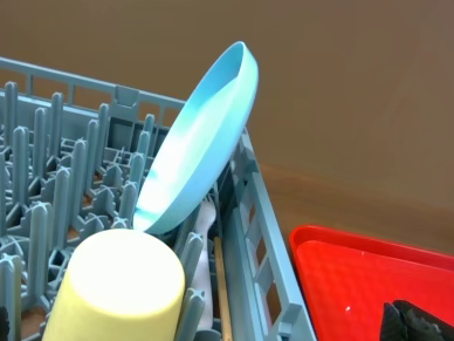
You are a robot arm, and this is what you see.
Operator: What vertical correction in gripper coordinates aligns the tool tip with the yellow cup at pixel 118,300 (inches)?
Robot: Down 1.8 in.
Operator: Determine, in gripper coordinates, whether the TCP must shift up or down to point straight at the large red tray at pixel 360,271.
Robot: Down.
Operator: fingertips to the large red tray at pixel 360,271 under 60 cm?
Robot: Yes.
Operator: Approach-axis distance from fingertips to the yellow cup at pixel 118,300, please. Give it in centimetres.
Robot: About 5.8 cm.
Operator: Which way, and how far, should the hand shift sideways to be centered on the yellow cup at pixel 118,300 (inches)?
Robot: Left 1.3 in.
